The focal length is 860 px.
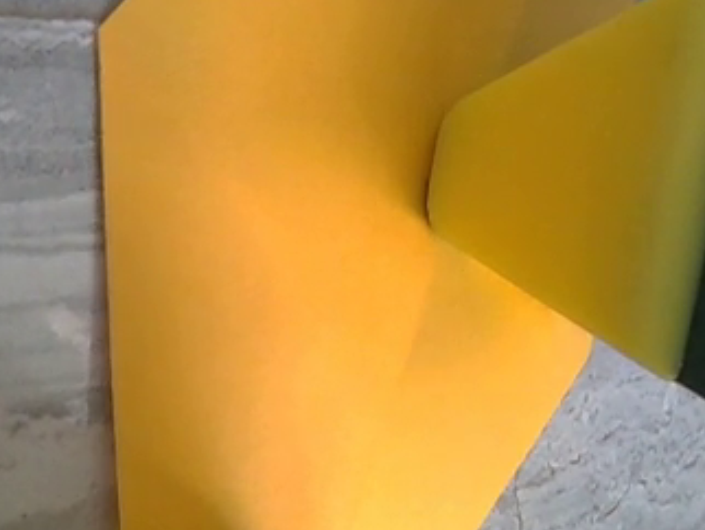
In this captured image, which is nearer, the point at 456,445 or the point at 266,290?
the point at 266,290

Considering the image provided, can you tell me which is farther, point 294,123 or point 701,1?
point 294,123

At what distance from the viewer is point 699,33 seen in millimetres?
73

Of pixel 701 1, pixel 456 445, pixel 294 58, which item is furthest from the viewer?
pixel 456 445

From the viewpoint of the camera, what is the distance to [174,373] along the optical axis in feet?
0.299

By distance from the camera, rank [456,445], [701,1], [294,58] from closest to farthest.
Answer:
[701,1]
[294,58]
[456,445]

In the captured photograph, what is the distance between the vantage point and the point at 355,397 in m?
0.112

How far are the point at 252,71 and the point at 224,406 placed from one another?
37 millimetres

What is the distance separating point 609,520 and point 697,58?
12.4 cm

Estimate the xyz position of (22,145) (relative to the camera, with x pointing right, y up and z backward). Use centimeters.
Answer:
(-3.1, 1.1, -7.7)

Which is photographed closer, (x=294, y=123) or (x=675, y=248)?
(x=675, y=248)

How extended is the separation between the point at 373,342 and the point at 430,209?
18 millimetres

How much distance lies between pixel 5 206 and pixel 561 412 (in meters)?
0.109

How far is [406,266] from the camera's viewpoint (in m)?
0.114

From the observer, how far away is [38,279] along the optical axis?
0.080m

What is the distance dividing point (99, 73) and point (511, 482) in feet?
0.324

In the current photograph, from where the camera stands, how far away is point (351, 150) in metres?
0.104

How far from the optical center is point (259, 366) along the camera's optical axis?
0.324 feet

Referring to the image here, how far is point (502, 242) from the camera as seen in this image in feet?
0.309

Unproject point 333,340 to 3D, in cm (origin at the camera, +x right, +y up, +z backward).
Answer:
(-0.3, -0.9, -10.7)

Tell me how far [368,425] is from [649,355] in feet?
0.153

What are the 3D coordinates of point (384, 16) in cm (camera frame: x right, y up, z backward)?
(0.4, 3.0, -10.5)

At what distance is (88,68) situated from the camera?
0.081m
